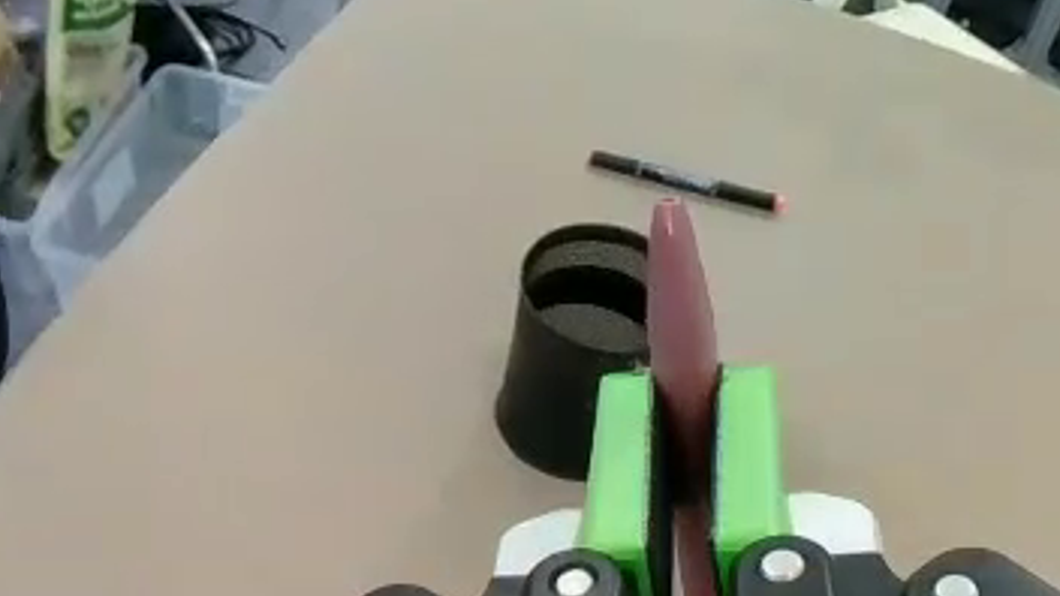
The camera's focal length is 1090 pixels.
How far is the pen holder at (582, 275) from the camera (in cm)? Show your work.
True size ≈ 12.5 cm
Edge pixels: (555, 474), (599, 228)
Apparent size = √((599 − 555)² + (474 − 228)²) = 250 px
Depth = focal length × true size / apparent size = 1090 × 12.5 / 250 = 54.5 cm
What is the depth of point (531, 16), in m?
0.858
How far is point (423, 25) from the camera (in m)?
0.815
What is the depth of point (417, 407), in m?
0.542
